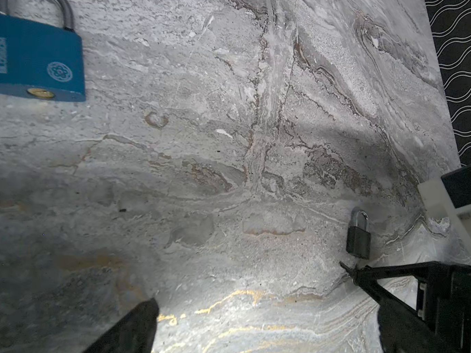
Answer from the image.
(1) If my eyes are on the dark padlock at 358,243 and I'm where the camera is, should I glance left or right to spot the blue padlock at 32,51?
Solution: left
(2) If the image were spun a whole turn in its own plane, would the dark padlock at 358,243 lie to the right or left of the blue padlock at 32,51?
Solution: right
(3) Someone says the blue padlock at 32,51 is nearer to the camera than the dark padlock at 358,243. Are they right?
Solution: yes
